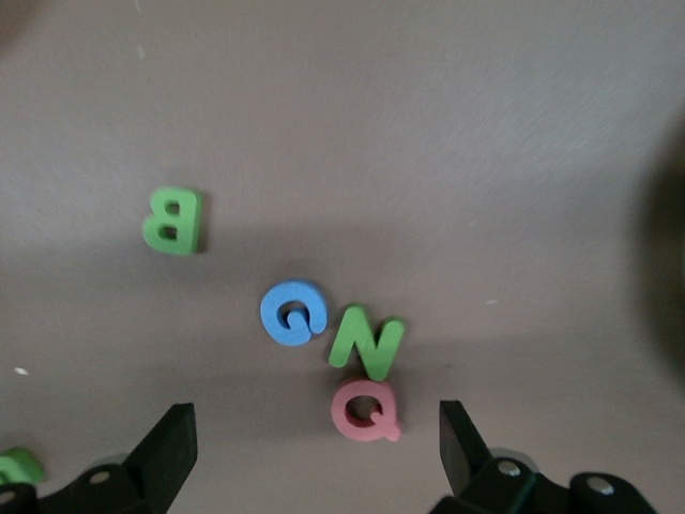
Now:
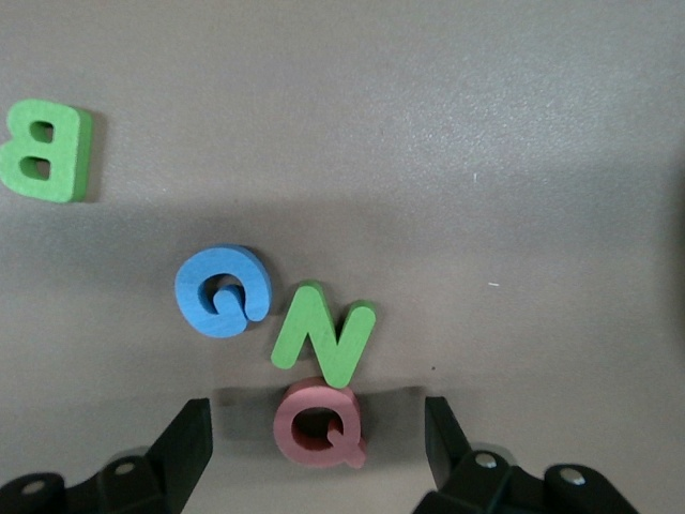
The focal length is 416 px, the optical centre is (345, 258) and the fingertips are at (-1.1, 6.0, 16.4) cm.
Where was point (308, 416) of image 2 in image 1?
[356, 401]
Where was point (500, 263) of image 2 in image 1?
[497, 279]
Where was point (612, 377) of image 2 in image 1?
[591, 371]
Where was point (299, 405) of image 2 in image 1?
[349, 394]
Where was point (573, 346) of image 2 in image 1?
[557, 346]
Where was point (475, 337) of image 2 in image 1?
[480, 341]
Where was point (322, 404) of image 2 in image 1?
[366, 393]
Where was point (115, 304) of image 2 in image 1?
[217, 323]
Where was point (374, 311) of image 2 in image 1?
[402, 323]
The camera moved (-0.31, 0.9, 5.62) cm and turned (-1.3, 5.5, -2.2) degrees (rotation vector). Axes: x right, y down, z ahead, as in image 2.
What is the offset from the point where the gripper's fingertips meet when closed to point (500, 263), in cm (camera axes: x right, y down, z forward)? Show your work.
In image 1: (497, 279)
Lens distortion: small
Corrected for the turn = (497, 279) rotated by (1.3, -5.5, 2.2) degrees = (452, 274)
Shift in x = 452 - 500 = -48 px
Pixels from centre = 452 - 345 = 107 px
Depth = (focal length * move right - pixels from centre * move ahead) / shift = (416 * (-0.31) - 107 * 5.62) / (-48) = (-128.96 - 601.34) / (-48) = -730.3 / (-48) = 15.2 cm
Right of the camera = (x - centre x) * depth / focal length = (500 - 345) * 15.2 / 416 = 5.7 cm
Down from the camera = (y - centre y) * depth / focal length = (263 - 258) * 15.2 / 416 = 0.2 cm
Offset = (right, down, depth) - fingertips = (5.7, 0.2, 15.2) - (-1.1, 6.0, 16.4) = (6.8, -5.8, -1.2) cm
Between the fingers? no
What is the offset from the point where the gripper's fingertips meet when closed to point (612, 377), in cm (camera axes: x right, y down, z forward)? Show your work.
In image 1: (591, 371)
Lens distortion: small
Corrected for the turn = (591, 371) rotated by (1.3, -5.5, 2.2) degrees = (535, 364)
Shift in x = 535 - 612 = -77 px
Pixels from centre = 535 - 345 = 190 px
Depth = (focal length * move right - pixels from centre * move ahead) / shift = (416 * (-0.31) - 190 * 5.62) / (-77) = (-128.96 - 1067.8) / (-77) = -1196.76 / (-77) = 15.5 cm
Right of the camera ≈ 10.1 cm
Down from the camera ≈ 4.5 cm
Offset = (right, down, depth) - fingertips = (10.1, 4.5, 15.5) - (-1.1, 6.0, 16.4) = (11.2, -1.5, -0.9) cm
Between the fingers? no
